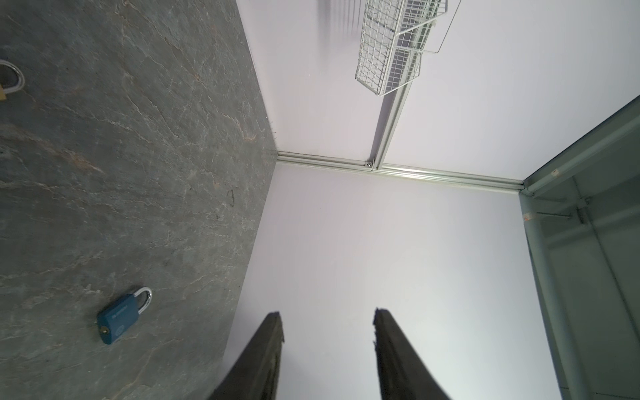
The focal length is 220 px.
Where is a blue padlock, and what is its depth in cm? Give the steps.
Position in the image: (118, 317)
Edges: (115, 301), (133, 323)
Apparent size = √((133 − 115)² + (323 − 301)²) = 28 px
True size ≈ 3.5 cm
Distance = focal length × true size / apparent size = 220 × 3.5 / 28 = 27.5 cm
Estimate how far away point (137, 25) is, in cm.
25.4
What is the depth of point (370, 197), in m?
0.86
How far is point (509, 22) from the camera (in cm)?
45.2
